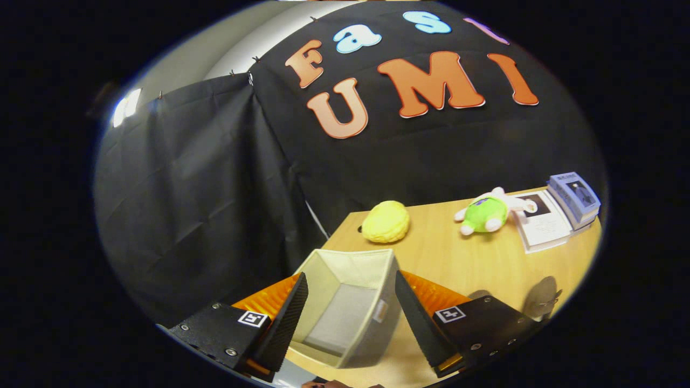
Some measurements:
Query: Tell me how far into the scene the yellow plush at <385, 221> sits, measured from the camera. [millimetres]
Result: 529mm or so.
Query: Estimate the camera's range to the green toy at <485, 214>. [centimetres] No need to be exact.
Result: It's about 35cm away.
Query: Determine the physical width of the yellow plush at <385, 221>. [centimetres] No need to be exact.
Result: About 14cm.
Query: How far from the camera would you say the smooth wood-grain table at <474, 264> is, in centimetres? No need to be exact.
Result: 33cm from the camera.
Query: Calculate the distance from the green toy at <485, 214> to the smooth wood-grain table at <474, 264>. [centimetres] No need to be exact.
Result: I'd say 14cm.
